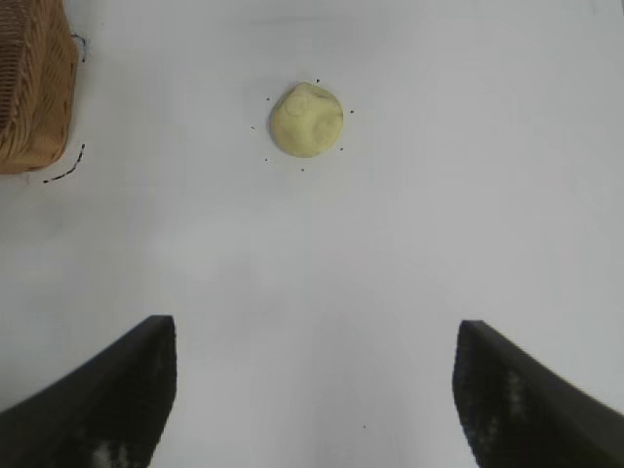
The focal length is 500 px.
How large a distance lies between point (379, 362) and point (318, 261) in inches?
3.60

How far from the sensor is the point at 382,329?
1.277 feet

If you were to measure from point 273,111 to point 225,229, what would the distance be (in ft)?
0.377

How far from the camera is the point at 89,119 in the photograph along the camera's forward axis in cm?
45.8

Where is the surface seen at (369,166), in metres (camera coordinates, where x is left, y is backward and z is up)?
(-0.046, -0.426, 0.048)

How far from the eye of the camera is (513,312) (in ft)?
1.264

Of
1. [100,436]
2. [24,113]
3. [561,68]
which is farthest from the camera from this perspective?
[561,68]

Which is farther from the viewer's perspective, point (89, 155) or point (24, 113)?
point (89, 155)

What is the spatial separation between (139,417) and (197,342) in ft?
1.016

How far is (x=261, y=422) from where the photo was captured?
1.241 ft

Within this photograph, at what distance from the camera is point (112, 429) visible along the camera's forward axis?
0.286 feet

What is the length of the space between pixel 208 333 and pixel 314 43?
0.275m

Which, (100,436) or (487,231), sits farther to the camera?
(487,231)

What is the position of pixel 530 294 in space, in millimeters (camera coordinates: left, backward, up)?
(-166, -388, -56)

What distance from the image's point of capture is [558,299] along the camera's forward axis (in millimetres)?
386

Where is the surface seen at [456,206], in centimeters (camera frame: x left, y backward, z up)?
(-11.6, -41.1, 1.4)

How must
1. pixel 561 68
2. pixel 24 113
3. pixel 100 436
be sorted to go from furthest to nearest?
pixel 561 68 > pixel 24 113 > pixel 100 436

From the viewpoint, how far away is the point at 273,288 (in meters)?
0.404

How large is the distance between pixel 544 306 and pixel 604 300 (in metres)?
0.044

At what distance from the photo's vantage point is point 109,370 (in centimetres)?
9.0

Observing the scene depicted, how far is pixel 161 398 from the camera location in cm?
11.0

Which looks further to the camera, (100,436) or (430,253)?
(430,253)

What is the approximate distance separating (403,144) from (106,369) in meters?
0.369
